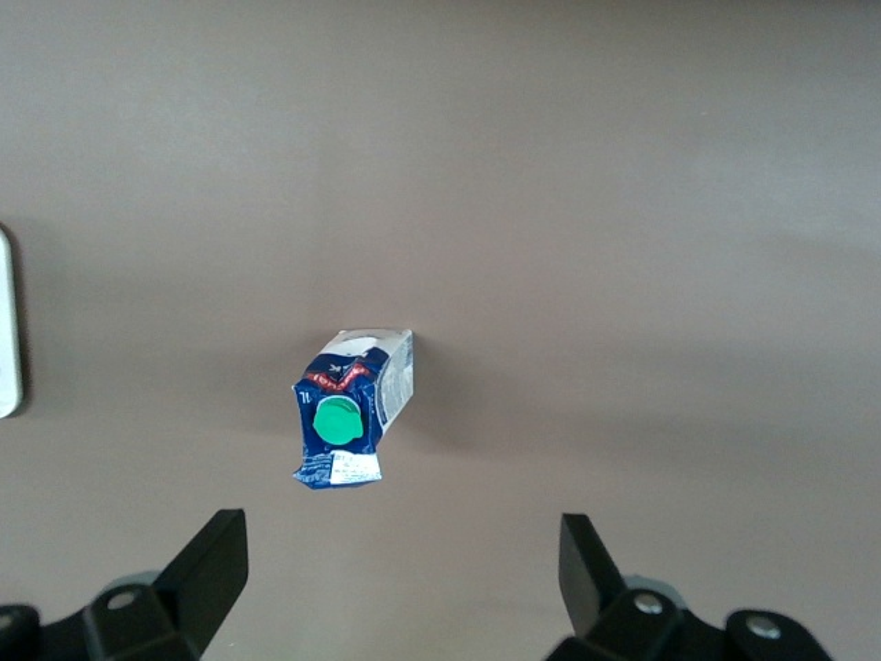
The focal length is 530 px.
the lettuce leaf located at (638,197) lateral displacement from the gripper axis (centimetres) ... Lettuce leaf not found
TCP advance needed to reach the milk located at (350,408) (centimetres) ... 19.4
